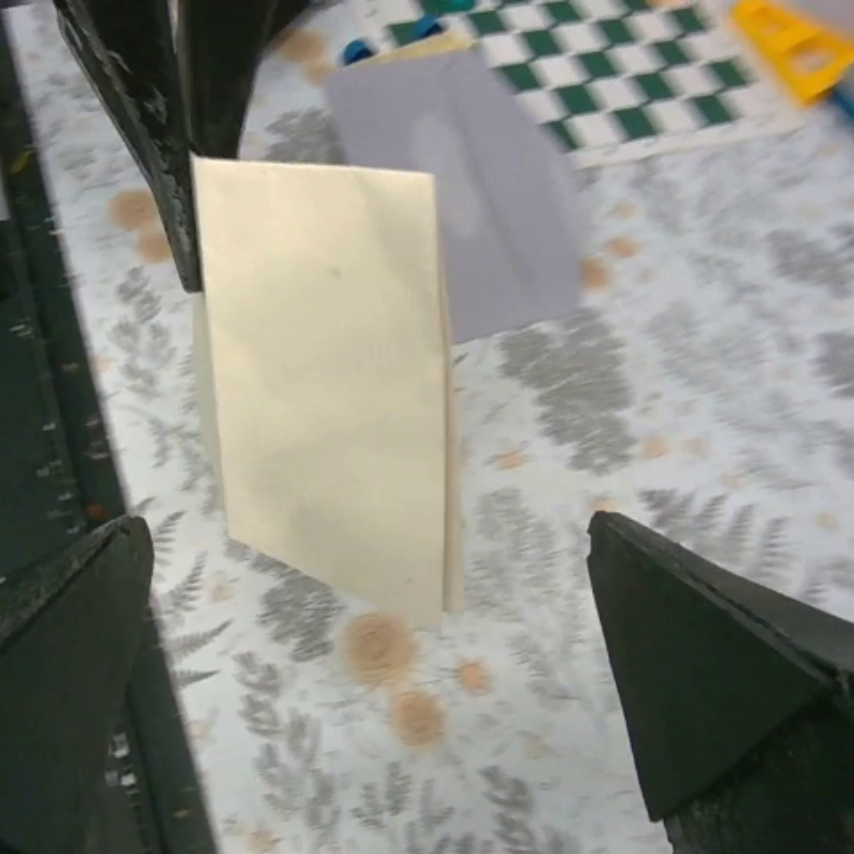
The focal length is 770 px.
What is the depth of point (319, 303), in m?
0.15
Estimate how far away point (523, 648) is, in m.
0.43
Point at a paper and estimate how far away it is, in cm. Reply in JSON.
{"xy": [330, 440], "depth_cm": 16.2}
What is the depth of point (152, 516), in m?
0.45
